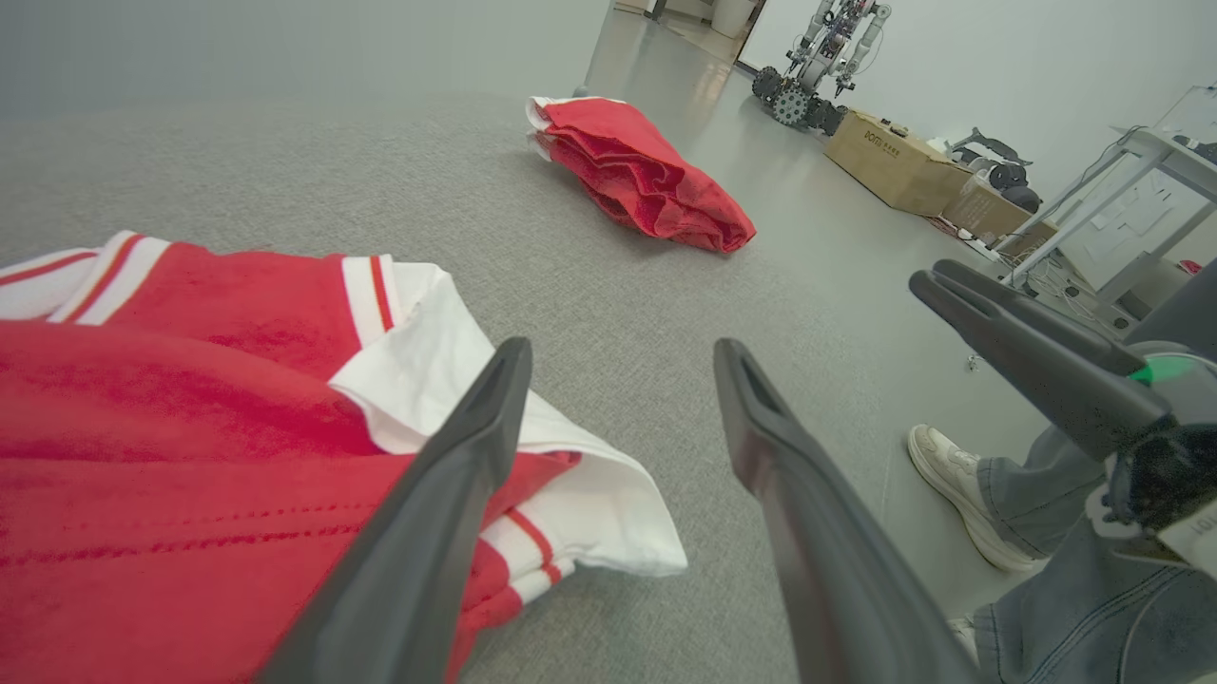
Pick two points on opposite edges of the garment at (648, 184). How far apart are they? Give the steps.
True size ≈ 16.1 cm
Edges: (552, 99), (724, 252)
Size in the image = √((724 − 552)² + (252 − 99)²) = 230 px
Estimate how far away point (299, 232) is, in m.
0.200
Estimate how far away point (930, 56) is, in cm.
276.2
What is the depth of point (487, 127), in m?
0.353
